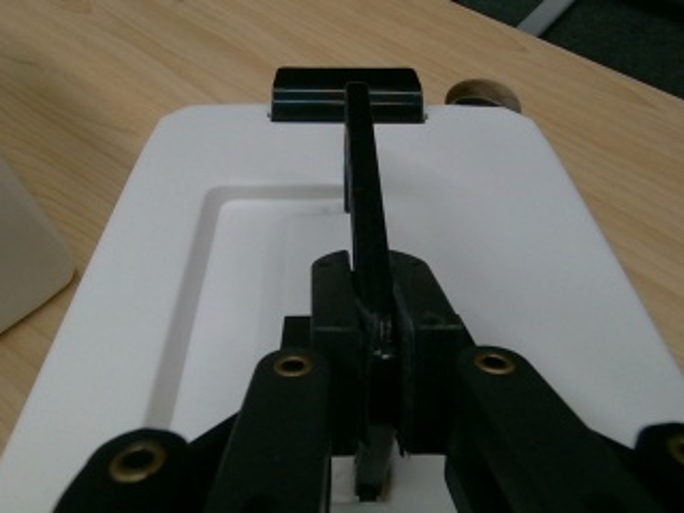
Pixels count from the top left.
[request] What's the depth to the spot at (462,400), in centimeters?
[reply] Roughly 6.9 cm from the viewpoint.
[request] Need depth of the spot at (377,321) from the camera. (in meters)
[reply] 0.085 m from the camera.
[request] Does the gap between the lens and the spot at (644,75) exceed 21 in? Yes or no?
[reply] yes
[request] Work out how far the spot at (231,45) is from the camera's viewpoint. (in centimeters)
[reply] Close to 33.8 cm.
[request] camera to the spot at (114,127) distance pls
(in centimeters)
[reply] It's roughly 29.9 cm from the lens.
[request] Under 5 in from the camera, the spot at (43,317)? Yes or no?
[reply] no
